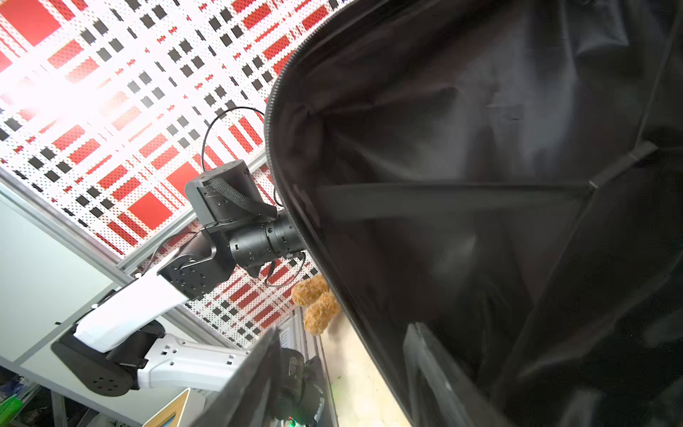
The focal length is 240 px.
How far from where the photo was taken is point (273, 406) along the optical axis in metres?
0.086

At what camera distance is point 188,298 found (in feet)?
1.040

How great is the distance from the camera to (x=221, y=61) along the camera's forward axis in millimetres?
548

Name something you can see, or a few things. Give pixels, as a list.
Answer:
- zippers (270, 140)

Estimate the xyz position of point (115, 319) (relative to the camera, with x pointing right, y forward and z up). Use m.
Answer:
(-0.319, 0.337, -0.143)

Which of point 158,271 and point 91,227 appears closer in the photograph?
point 158,271

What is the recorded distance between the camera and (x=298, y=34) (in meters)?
0.574

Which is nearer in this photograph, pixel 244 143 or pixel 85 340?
pixel 85 340

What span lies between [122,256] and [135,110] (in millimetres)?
329

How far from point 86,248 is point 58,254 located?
0.310 ft

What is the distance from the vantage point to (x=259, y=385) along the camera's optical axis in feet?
0.243

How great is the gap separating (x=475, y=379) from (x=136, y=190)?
727 millimetres

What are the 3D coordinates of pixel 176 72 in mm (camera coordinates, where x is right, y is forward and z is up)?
(-365, 530, 286)

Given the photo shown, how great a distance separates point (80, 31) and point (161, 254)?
0.455 m

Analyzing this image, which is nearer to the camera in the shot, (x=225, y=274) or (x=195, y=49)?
(x=225, y=274)

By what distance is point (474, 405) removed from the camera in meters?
0.060

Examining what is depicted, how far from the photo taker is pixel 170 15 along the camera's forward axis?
49.9 cm

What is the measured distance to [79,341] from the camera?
0.342 m
